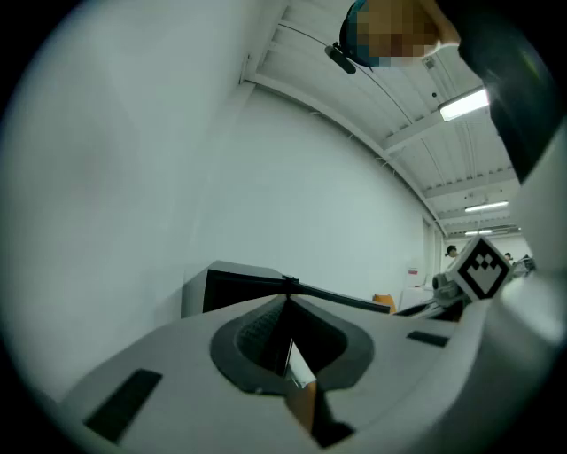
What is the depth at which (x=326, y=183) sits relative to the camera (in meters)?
1.169

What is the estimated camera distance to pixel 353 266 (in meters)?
1.203

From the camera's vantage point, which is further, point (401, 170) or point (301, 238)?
point (401, 170)

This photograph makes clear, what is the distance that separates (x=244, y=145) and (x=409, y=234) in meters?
2.724

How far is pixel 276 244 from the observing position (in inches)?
36.72

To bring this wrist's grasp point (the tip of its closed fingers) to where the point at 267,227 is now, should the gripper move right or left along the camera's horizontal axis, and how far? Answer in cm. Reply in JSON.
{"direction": "left", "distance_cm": 12.7}

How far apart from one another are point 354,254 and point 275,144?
1.244 metres

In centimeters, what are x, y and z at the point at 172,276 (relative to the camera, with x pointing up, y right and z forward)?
(-29.3, -66.6, 62.6)

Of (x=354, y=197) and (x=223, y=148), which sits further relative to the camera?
(x=354, y=197)

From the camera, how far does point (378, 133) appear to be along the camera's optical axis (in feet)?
4.529

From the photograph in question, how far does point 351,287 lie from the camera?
1.173m

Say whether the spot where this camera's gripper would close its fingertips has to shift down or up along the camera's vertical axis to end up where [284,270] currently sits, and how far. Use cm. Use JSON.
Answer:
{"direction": "down", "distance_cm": 25.9}

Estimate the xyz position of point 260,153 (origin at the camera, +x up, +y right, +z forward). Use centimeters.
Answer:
(56.3, -18.7, 95.0)

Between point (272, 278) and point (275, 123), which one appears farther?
point (275, 123)

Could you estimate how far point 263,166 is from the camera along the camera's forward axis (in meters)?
0.948

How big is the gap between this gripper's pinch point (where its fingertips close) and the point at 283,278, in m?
0.514

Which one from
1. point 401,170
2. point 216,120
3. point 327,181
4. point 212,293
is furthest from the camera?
point 401,170

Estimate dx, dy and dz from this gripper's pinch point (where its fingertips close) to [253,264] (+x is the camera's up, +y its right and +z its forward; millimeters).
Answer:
(-199, -215, 745)

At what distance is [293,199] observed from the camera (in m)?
1.019

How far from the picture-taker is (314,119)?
1225 millimetres

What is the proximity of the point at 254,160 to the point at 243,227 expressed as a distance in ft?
1.679

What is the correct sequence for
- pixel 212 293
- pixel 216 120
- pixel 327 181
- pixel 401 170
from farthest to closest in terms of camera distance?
1. pixel 401 170
2. pixel 327 181
3. pixel 216 120
4. pixel 212 293

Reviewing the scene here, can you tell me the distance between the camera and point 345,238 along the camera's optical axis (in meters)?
1.194

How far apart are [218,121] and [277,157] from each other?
56.5cm

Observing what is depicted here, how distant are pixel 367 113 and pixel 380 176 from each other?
84.3 centimetres

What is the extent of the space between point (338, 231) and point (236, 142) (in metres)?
1.133

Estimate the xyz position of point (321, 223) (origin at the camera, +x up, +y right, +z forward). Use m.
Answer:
(0.023, 0.302, 1.096)
